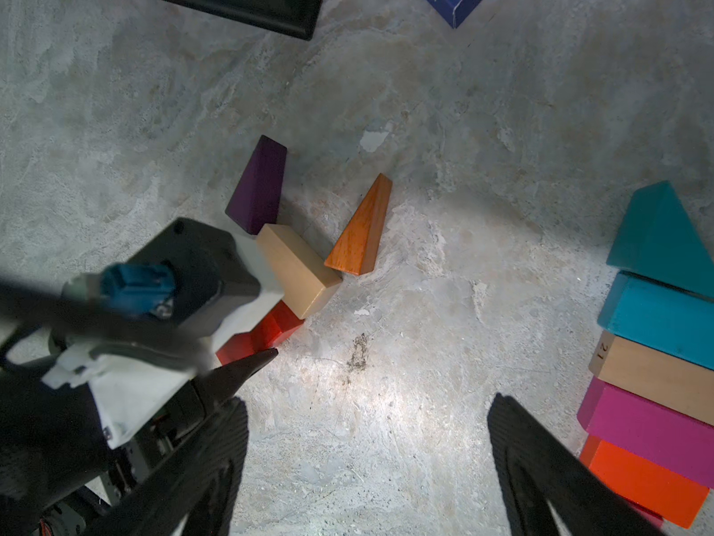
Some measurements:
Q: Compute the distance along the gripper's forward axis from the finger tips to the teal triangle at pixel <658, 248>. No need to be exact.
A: Approx. 7 cm.
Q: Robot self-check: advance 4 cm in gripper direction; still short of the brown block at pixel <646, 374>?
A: yes
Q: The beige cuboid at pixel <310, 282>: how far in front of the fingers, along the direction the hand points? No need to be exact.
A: That'd be 11 cm.
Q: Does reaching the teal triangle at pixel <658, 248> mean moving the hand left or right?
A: Right, that's it.
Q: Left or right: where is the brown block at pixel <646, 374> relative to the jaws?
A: Looks like right.
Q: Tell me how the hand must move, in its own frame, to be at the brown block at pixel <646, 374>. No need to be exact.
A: Using the gripper's own axes, the move from the fingertips to the brown block at pixel <646, 374> is 14 cm right, 3 cm down and 5 cm forward.
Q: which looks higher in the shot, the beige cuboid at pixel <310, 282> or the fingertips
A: In the shot, the beige cuboid at pixel <310, 282> appears higher than the fingertips.
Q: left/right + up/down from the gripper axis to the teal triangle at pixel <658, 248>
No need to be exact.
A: The gripper should go 14 cm right and 3 cm up.
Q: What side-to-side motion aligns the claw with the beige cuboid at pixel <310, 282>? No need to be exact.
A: 4 cm left, more or less.
